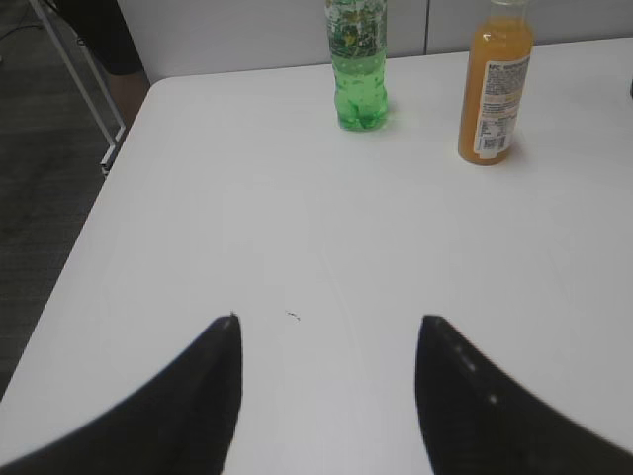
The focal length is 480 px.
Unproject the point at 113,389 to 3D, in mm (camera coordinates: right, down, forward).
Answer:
(-156, 125, 369)

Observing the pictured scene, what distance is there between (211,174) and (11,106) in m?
1.748

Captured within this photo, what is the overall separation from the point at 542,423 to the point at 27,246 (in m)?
1.538

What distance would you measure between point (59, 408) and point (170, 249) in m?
0.157

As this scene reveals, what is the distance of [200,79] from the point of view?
66.6 cm

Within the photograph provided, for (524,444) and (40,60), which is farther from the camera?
(40,60)

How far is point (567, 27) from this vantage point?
64.1cm

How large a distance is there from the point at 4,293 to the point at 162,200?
100.5 centimetres

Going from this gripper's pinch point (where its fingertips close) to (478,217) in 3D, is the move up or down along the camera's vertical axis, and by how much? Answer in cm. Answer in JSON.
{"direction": "up", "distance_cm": 3.8}

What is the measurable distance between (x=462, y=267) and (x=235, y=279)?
19.8 cm

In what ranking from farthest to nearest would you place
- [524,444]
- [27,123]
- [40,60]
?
[40,60] > [27,123] > [524,444]

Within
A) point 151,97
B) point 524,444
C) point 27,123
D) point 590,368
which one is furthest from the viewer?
point 27,123

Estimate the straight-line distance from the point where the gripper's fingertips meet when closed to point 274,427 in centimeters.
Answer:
24.9

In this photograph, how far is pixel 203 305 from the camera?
0.415 metres

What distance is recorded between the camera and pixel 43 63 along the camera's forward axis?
81.47 inches

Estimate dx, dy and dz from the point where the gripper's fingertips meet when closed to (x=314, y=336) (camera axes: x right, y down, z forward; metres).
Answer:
(-0.007, 0.058, 0.266)

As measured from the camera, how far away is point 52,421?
35.6 cm

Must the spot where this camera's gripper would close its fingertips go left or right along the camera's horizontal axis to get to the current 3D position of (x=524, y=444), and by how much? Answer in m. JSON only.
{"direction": "right", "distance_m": 0.026}

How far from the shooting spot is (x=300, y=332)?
0.390 meters

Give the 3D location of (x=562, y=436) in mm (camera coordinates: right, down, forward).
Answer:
(35, 31, 70)

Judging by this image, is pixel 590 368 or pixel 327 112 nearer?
pixel 590 368

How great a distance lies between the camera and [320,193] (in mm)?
496

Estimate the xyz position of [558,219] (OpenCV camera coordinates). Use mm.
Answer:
(217, -3, 447)

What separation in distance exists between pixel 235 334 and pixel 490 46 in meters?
0.388

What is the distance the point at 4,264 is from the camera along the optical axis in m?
1.318

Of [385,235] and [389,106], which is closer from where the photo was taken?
[385,235]

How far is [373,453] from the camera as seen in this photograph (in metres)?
0.324
